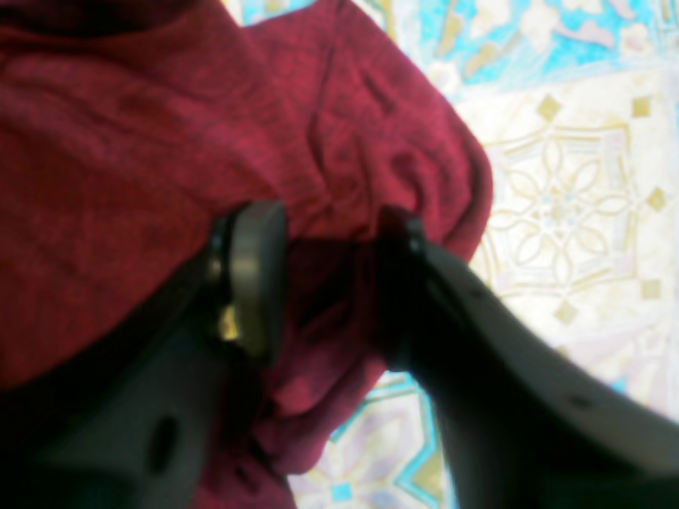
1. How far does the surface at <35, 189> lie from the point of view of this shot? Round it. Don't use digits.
four inches
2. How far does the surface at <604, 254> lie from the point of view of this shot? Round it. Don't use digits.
six inches
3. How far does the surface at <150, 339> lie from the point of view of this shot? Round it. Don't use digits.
three inches
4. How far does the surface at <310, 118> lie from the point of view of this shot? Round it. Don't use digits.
five inches
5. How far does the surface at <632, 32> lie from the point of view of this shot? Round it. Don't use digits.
six inches
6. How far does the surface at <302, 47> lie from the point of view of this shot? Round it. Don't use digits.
five inches
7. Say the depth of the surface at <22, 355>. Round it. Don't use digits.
five inches
